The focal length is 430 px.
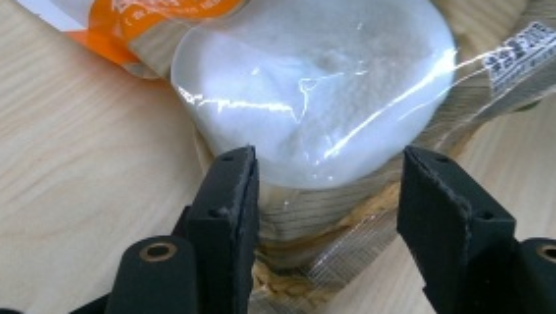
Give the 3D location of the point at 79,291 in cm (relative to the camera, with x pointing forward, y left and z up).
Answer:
(12.3, 5.7, -3.8)

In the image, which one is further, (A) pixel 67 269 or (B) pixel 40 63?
(B) pixel 40 63

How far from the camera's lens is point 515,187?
162mm

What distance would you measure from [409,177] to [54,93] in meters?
0.135

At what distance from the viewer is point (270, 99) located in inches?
5.03

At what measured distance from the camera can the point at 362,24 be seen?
140mm

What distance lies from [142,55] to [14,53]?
2.55 inches

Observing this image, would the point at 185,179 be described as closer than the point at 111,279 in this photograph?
No

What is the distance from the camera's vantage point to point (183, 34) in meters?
0.146

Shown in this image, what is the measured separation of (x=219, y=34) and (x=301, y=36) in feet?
0.094

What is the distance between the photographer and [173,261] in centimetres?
6.6

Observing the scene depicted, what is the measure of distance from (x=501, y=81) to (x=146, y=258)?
4.61 inches

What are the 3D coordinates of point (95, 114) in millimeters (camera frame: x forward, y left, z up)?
(158, 67, 16)

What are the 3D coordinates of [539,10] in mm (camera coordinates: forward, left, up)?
(142, -90, 50)

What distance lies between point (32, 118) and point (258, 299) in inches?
4.06

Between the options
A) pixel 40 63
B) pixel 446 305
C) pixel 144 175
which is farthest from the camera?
pixel 40 63

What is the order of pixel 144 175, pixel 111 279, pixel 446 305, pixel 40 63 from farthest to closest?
1. pixel 40 63
2. pixel 144 175
3. pixel 111 279
4. pixel 446 305

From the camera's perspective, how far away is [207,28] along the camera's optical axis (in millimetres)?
151

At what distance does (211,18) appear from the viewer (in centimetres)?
15.9

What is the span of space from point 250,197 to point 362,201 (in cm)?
4.8

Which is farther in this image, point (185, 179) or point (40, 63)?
point (40, 63)

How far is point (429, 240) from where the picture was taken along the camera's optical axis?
85mm

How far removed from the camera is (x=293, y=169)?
12.1cm
